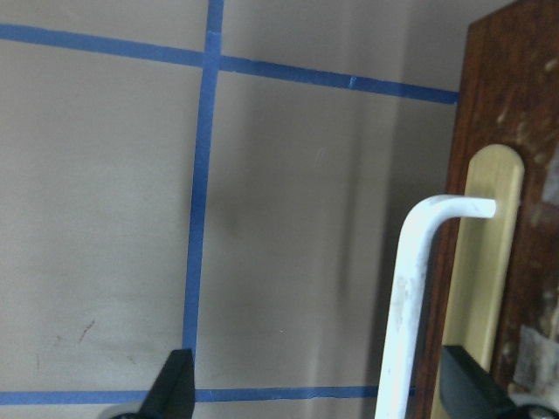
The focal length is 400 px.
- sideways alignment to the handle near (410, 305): right 37 mm
